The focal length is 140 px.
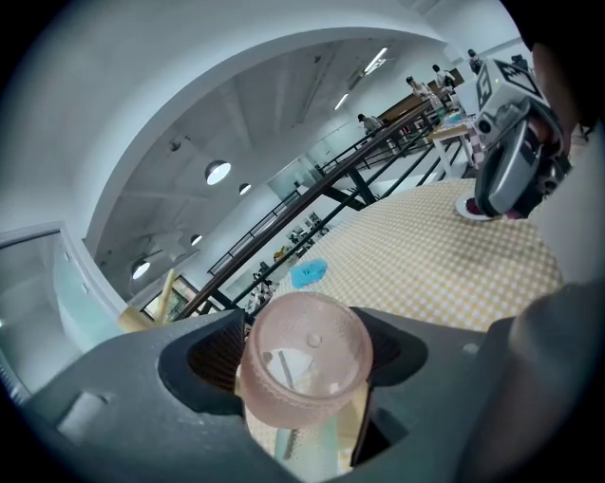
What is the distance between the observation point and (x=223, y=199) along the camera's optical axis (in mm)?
5610

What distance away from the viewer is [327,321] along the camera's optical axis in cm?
9.3

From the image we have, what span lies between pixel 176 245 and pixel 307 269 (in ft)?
16.087

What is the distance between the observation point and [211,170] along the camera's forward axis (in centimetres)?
195.8

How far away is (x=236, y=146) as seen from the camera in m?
4.256

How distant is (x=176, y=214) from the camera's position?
3.978 metres

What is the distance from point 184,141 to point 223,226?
4.696 meters

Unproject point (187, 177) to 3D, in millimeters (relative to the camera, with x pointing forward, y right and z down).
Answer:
(3325, -3374, -1874)

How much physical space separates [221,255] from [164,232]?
9.676 ft

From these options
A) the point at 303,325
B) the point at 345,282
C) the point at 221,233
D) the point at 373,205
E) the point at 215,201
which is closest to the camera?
the point at 303,325

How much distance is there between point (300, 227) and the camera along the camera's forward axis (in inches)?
286.41

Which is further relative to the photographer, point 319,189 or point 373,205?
point 319,189

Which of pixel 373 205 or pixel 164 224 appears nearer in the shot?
pixel 373 205

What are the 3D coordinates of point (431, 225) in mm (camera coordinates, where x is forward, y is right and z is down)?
(340, 378, -46)

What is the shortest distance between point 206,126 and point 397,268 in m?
4.337

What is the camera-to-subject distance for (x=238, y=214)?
6.261m

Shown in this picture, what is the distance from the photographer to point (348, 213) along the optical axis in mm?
3946
